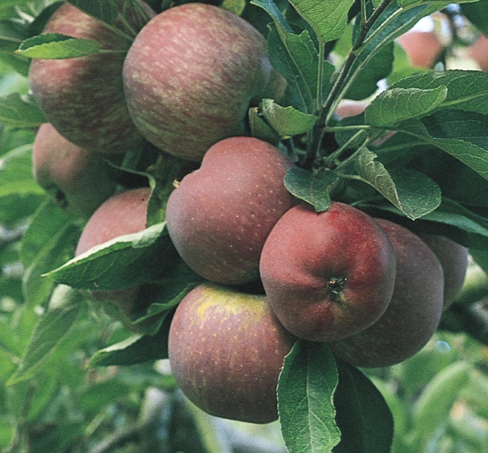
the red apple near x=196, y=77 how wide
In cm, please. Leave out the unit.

7.9

